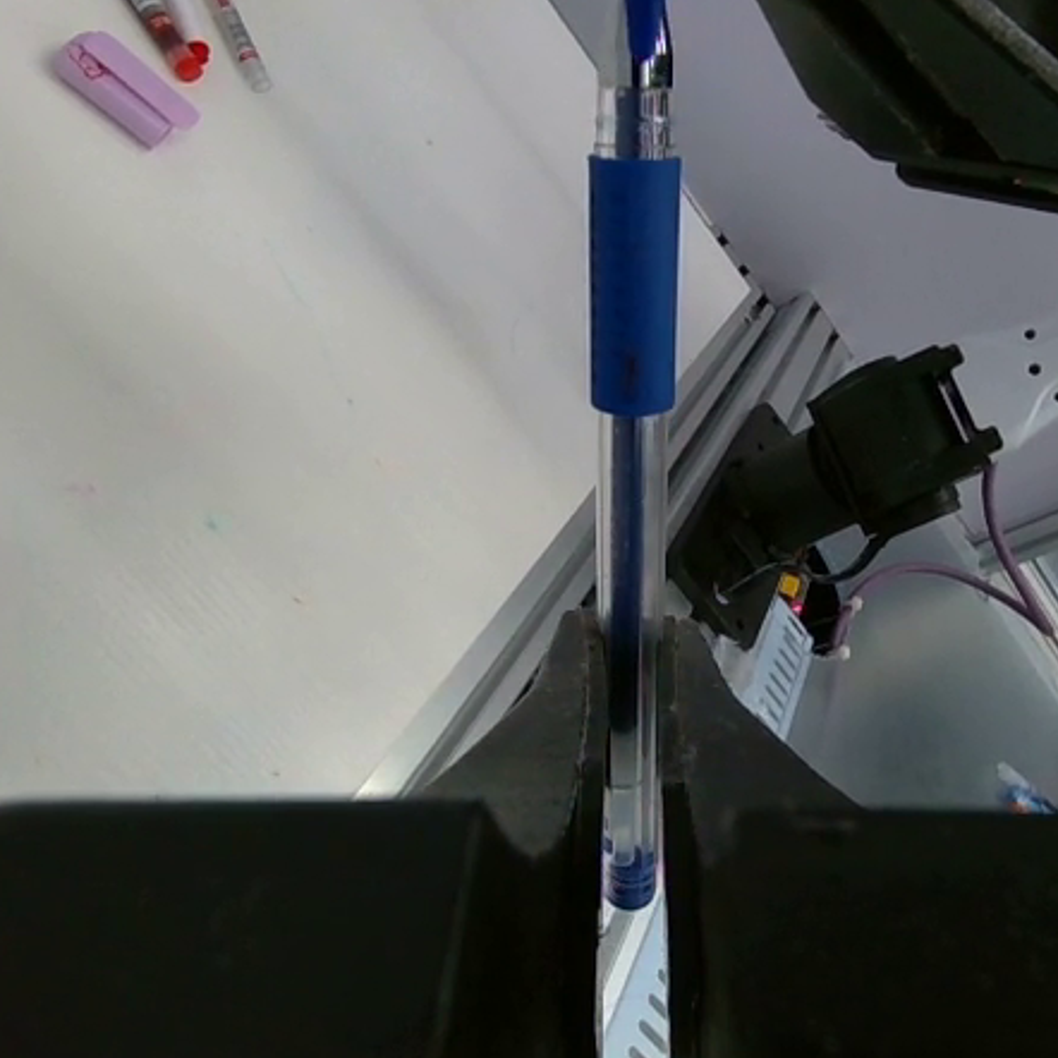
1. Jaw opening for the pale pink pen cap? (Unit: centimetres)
2.3 cm
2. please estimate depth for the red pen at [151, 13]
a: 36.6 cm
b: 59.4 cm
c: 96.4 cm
a: 36.6 cm
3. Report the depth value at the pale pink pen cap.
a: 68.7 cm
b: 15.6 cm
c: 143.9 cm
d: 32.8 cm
d: 32.8 cm
